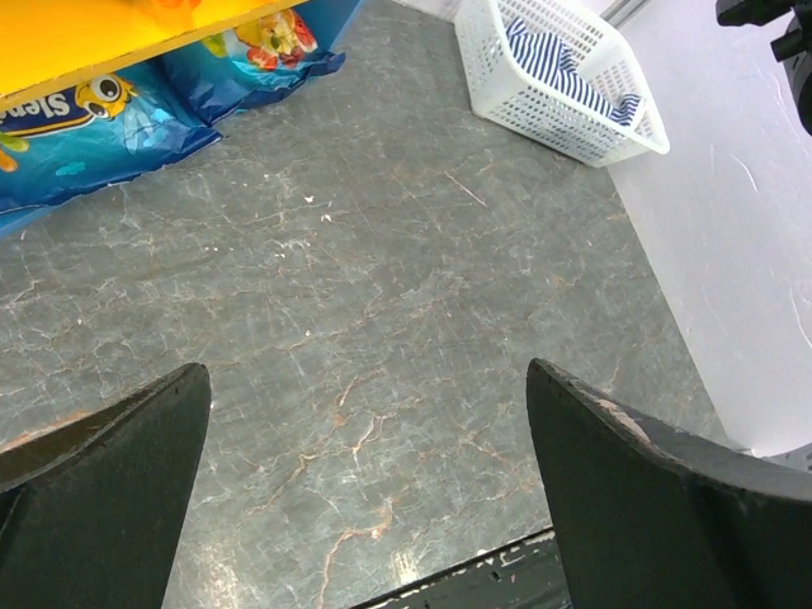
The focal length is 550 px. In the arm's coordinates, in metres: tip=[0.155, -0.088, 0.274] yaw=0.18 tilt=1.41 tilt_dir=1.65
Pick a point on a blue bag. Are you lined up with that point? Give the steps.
Blue bag: pixel (78, 140)
Where the gripper would land if lowered straight down: (153, 508)
Gap right in the picture ≈ -0.102 m
Gap up in the picture ≈ 0.229 m
Picture right, in the arm's axes = (cos(yaw), sin(yaw)) = (cos(0.18), sin(0.18)) = (0.984, 0.179)
Picture up, in the arm's axes = (-sin(yaw), cos(yaw)) = (-0.179, 0.984)
Move = gap right × picture right + gap up × picture up = -0.102 × (0.984, 0.179) + 0.229 × (-0.179, 0.984) = (-0.141, 0.207) m
Goal = tip + move = (0.155, -0.088) + (-0.141, 0.207) = (0.014, 0.119) m
Distance to move = √((-0.141)² + 0.207²) = 0.250 m
Lined up (within 0.02 m)? 0.250 ≥ 0.02, so no
